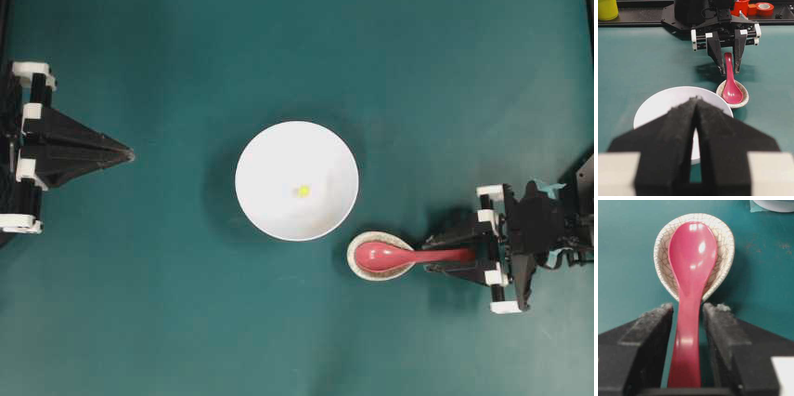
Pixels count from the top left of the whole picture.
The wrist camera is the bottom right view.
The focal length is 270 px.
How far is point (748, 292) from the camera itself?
0.204 metres

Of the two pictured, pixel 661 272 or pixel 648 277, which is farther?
pixel 648 277

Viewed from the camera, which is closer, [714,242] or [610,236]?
[714,242]

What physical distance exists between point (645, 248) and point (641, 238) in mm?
14

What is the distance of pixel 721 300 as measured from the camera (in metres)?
0.201

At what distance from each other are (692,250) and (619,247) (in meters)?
0.078

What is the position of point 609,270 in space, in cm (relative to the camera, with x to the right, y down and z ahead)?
(-7.4, -2.3, 22.4)

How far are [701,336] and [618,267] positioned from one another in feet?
0.312

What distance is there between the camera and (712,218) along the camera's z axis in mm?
215

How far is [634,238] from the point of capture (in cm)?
24.7

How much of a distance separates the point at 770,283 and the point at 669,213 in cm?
12.6

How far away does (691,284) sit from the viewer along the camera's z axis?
18.7cm

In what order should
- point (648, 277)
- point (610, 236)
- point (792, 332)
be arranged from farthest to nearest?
point (610, 236)
point (648, 277)
point (792, 332)

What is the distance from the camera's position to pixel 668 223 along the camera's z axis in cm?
21.4

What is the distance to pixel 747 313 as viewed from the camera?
0.193 meters

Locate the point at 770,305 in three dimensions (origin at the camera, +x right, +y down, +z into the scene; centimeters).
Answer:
(5.5, 0.6, 19.6)

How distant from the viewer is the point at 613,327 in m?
0.191
